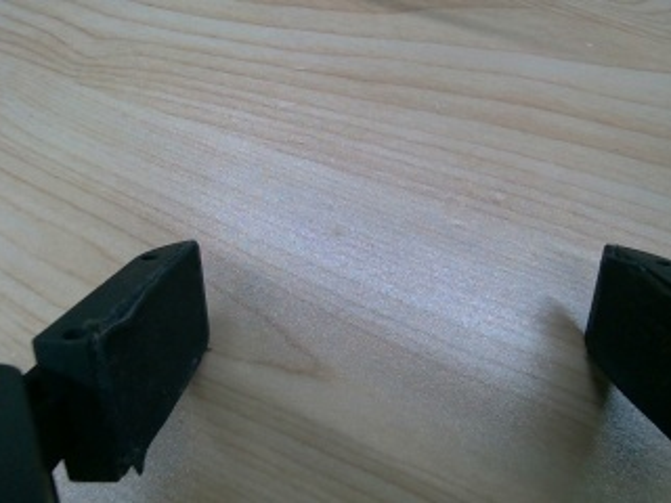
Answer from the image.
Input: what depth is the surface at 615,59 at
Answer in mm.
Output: about 134 mm
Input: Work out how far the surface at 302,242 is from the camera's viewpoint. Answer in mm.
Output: about 110 mm
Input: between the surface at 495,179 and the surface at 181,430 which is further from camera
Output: the surface at 495,179
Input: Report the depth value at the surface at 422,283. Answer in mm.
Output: about 104 mm
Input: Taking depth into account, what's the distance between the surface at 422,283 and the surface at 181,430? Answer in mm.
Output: about 60 mm
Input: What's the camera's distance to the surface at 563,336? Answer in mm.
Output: about 97 mm
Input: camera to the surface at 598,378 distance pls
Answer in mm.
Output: about 93 mm
